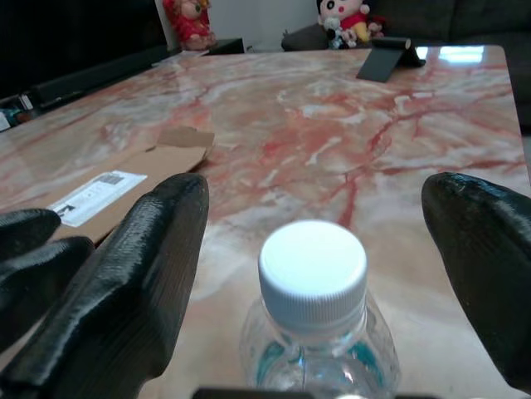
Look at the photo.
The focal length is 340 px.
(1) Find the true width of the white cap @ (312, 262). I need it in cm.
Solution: 2.7
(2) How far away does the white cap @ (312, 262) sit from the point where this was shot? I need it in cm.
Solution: 8.9
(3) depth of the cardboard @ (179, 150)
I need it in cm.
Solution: 45.0
